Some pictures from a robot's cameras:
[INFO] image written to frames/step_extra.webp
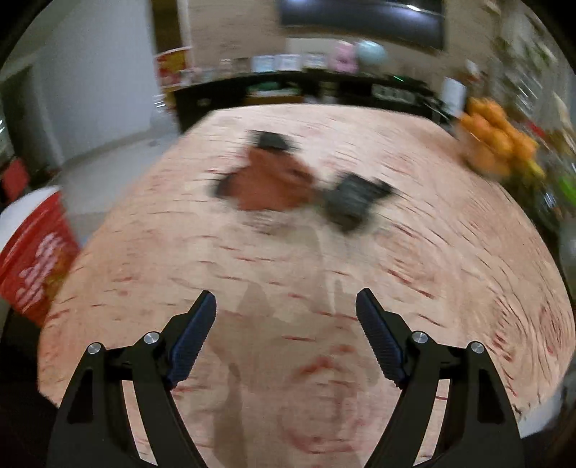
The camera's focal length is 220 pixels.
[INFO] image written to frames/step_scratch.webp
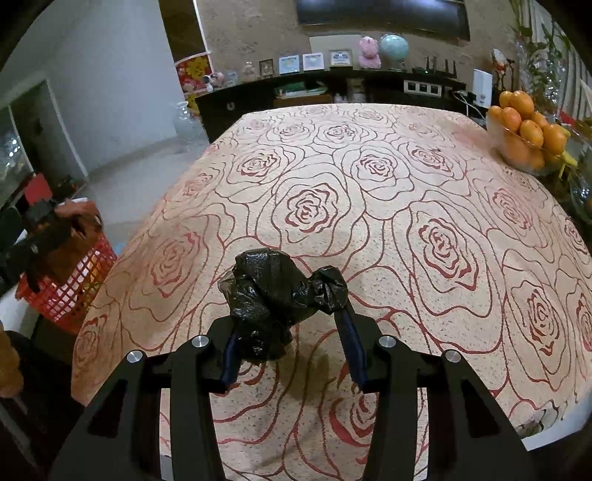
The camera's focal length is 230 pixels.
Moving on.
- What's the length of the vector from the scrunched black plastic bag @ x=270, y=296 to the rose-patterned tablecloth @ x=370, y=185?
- 20.4 centimeters.
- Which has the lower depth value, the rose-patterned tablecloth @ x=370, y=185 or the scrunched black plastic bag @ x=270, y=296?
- The scrunched black plastic bag.
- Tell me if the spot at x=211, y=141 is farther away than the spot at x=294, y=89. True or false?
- True.
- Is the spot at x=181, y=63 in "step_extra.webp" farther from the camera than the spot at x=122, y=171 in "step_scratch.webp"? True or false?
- False.
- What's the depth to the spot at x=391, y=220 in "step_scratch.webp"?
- 20.4 centimeters.
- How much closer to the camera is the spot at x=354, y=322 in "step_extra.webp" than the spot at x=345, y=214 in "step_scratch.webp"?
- 8.1 centimeters.
